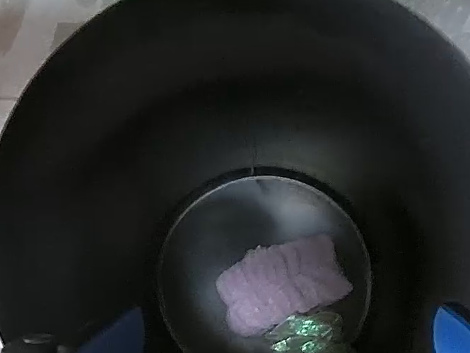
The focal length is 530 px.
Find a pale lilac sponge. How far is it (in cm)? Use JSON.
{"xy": [277, 281], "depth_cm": 40.6}
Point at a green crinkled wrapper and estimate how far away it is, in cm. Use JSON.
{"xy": [308, 345], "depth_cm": 37.9}
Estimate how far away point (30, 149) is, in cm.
20.6
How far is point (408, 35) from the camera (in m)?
0.219
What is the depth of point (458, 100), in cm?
22.0
